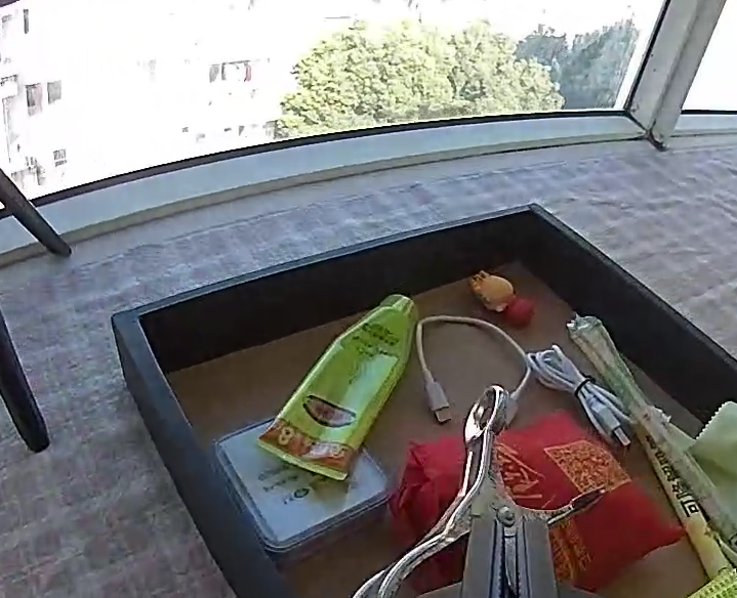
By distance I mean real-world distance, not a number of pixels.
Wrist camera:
how far apart the spot at 604,18 and the spot at 82,302
=> 64.0 cm
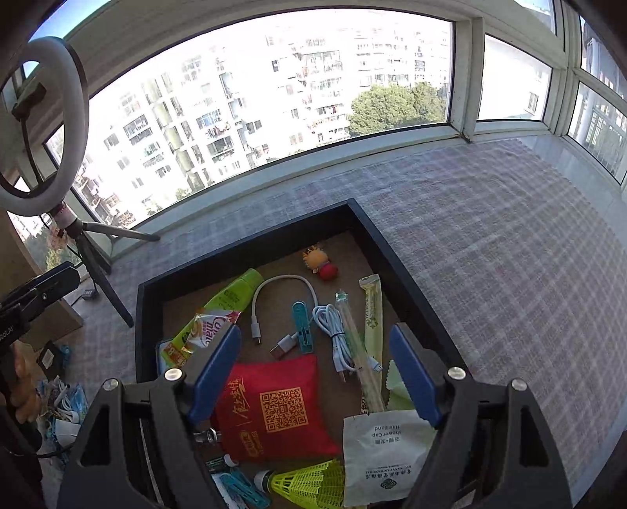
how far apart the spot at 152,348 and the spot at 279,157
=> 38.8 cm
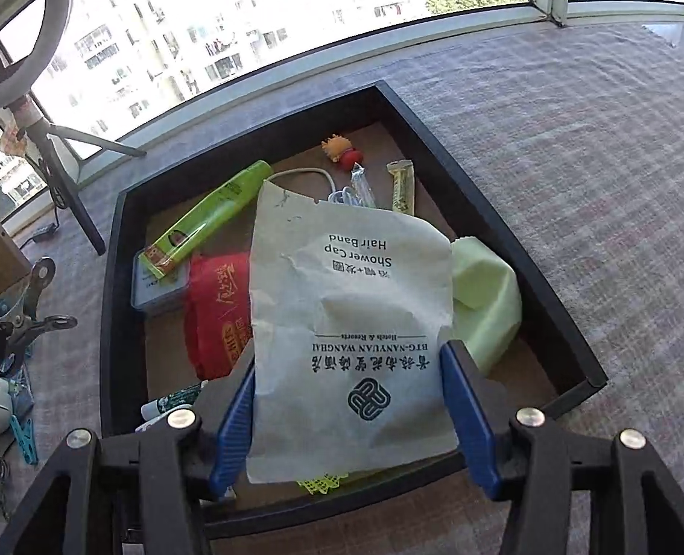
how far apart the spot at 559,224 and the spot at 516,155
=> 9.2 cm
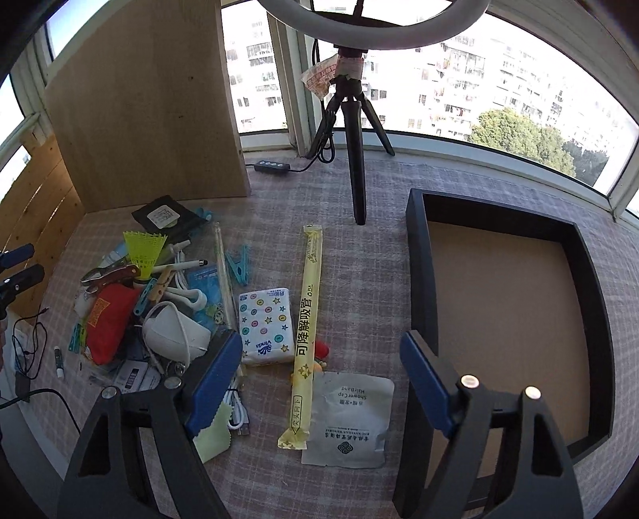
how far apart the spot at 221,391 and the spot at 412,181
=> 38.0 cm
